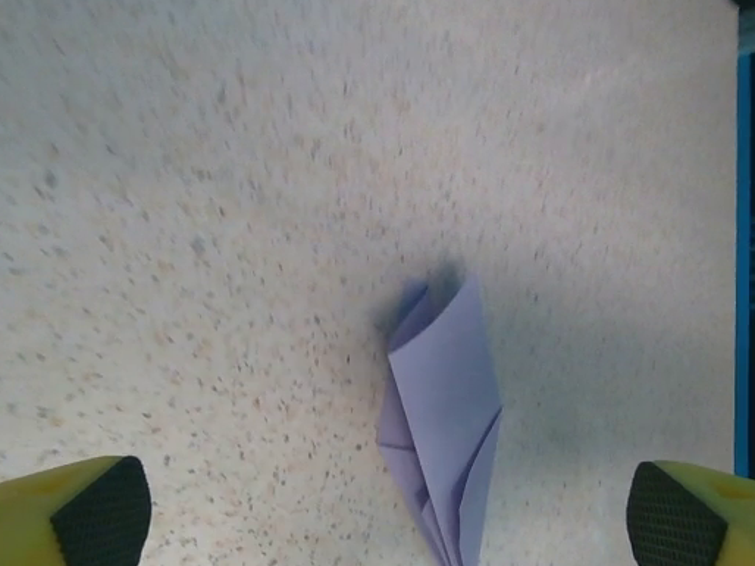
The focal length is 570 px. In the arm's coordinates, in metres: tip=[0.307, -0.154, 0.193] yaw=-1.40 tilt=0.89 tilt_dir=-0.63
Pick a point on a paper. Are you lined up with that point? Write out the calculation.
Paper: at (439, 421)
Going straight down, the gripper lands at: (94, 395)
Error right in the image ≈ 0.179 m
Error up in the image ≈ -0.025 m
Image right, in the arm's axes = (cos(yaw), sin(yaw)) = (cos(-1.40), sin(-1.40)) = (0.170, -0.985)
Image up, in the arm's axes = (-sin(yaw), cos(yaw)) = (0.985, 0.170)
Move = error right × image right + error up × image up = 0.179 × (0.170, -0.985) + (-0.025) × (0.985, 0.170) = (0.006, -0.181) m
New position = tip + move = (0.307, -0.154) + (0.006, -0.181) = (0.313, -0.335) m
Length of the move = √(0.006² + (-0.181)²) = 0.181 m
Lined up (within 0.02 m)? 0.181 ≥ 0.02, so no
